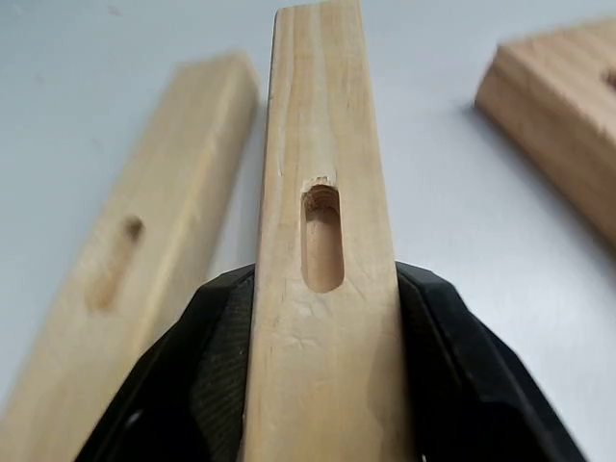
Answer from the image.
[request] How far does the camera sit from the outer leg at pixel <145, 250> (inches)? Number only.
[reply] 3.6
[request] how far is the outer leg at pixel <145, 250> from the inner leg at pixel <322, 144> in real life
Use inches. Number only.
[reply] 2.6
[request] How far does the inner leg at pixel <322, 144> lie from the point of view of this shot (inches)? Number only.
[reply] 3.9
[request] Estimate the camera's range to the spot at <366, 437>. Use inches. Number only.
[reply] 2.5
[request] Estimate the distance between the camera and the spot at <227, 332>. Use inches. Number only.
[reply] 2.6
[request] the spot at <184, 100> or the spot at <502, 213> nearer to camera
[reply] spot at <502, 213>
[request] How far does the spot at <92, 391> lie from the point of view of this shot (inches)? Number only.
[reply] 2.9
